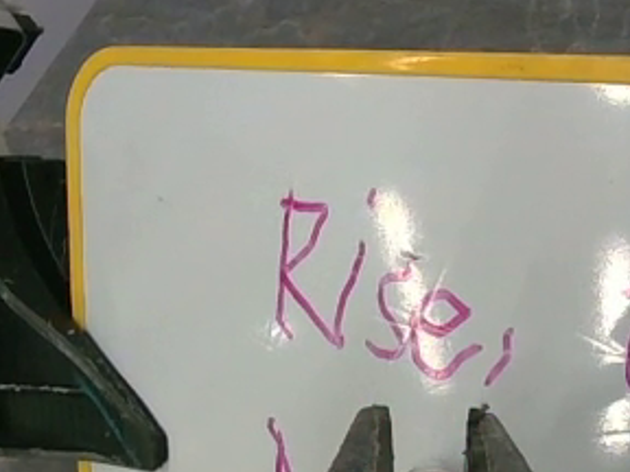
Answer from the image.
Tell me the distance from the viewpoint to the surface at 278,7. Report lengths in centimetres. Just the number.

59.7

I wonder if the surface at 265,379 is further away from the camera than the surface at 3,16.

no

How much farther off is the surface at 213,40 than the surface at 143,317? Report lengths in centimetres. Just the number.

33.4

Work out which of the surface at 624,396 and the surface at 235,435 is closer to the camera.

surface at 624,396

